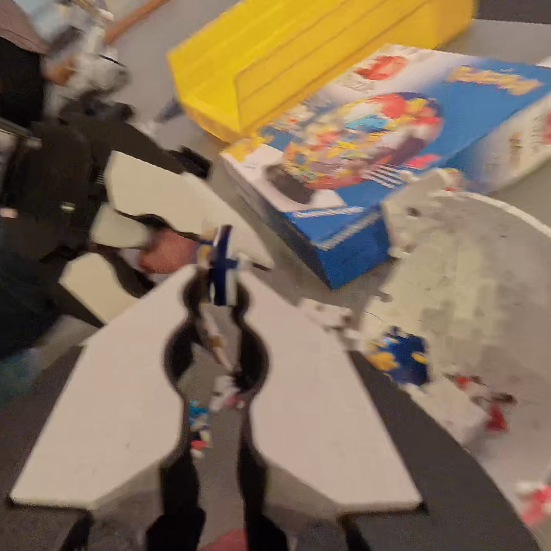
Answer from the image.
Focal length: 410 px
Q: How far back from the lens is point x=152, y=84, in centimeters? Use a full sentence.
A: Point x=152, y=84 is at a depth of 92 cm.
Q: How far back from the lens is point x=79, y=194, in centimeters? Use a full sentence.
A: Point x=79, y=194 is at a depth of 20 cm.
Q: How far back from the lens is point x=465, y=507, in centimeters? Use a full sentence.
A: Point x=465, y=507 is at a depth of 7 cm.
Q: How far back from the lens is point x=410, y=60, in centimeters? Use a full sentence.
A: Point x=410, y=60 is at a depth of 39 cm.
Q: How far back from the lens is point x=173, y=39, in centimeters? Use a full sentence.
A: Point x=173, y=39 is at a depth of 114 cm.
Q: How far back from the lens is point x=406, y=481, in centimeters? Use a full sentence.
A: Point x=406, y=481 is at a depth of 7 cm.
